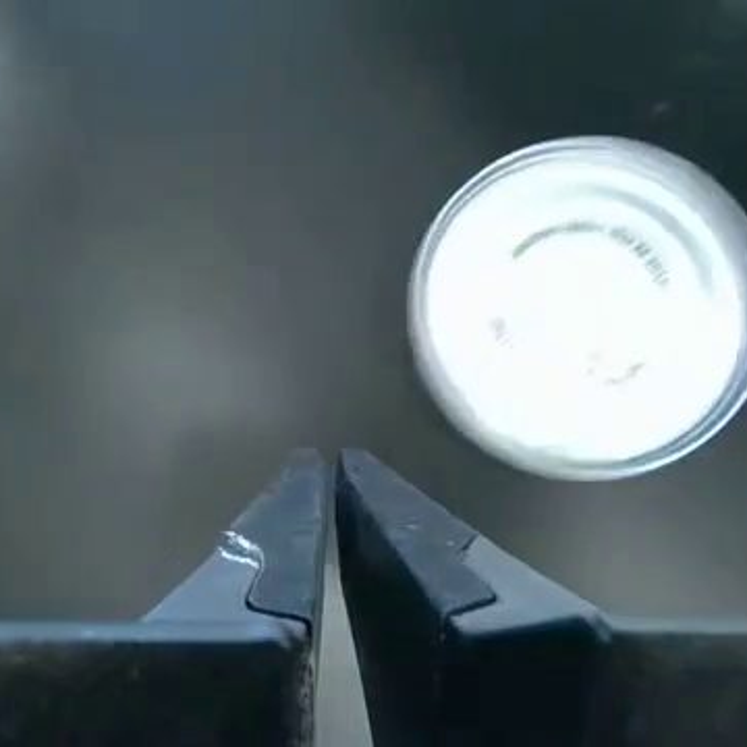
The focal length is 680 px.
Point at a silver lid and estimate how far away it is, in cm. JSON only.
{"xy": [592, 310], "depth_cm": 20.1}
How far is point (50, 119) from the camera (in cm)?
23.5
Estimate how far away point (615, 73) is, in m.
0.208
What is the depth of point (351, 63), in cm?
22.1
